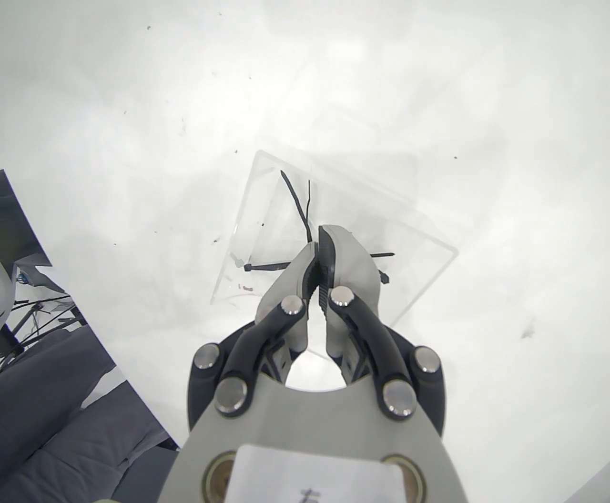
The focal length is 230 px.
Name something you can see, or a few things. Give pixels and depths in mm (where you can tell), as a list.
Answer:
- tray (405, 238): 136 mm
- tie (296, 202)

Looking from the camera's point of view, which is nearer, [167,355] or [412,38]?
[412,38]

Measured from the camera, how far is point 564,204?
0.12m

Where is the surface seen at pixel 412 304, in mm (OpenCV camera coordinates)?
(68, 42, 154)

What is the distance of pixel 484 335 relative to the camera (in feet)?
0.51

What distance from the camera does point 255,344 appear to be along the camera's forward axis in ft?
0.23

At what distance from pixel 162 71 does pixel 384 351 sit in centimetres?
17.3

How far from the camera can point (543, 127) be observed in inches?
4.06

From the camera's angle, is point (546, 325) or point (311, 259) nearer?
point (311, 259)

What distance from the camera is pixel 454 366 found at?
6.75 inches

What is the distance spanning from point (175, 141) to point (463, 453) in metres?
0.38

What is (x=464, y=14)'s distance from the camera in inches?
3.60

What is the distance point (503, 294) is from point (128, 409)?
85.6 centimetres

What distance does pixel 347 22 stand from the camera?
99 millimetres

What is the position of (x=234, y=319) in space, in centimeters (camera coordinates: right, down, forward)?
(-6.3, 6.6, 18.8)

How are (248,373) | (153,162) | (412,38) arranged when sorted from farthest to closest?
(153,162) → (412,38) → (248,373)

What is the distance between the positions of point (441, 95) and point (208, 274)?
18.2cm

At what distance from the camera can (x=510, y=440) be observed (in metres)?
0.20
